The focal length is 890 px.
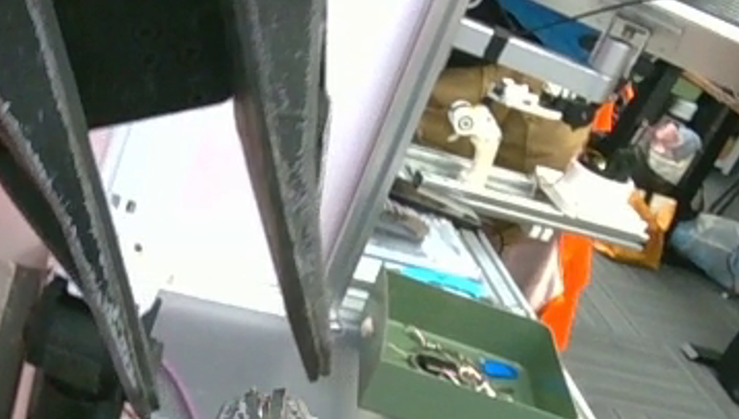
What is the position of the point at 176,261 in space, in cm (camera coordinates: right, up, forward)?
(-20.5, -5.5, 92.7)

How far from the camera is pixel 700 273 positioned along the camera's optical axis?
163.17 inches

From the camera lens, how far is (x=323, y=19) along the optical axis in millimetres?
166

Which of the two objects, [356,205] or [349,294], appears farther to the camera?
[349,294]

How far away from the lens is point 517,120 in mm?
1483

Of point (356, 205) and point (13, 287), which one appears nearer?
point (13, 287)

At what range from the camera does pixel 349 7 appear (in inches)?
33.29

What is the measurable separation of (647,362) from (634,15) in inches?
90.60

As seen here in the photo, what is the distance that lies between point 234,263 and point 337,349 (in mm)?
145

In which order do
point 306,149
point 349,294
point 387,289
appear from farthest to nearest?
point 349,294 → point 387,289 → point 306,149

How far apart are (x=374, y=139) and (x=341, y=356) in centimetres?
22.0

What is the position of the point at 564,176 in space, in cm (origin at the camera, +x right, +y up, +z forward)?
(31.5, 5.0, 152.6)

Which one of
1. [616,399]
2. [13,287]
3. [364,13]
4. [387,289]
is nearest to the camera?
[13,287]

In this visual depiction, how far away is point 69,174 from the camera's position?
155 mm

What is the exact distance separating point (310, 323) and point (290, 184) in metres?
0.027

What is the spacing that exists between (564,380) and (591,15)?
382mm

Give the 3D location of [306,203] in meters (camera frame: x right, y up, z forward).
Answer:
(-0.012, 0.001, 0.165)

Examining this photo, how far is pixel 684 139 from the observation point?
4.110 metres

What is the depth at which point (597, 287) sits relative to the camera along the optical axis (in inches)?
138.20

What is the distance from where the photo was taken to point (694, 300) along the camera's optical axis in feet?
12.430

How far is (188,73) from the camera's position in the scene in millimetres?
195

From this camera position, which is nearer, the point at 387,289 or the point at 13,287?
the point at 13,287

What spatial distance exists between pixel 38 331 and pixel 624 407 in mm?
2402
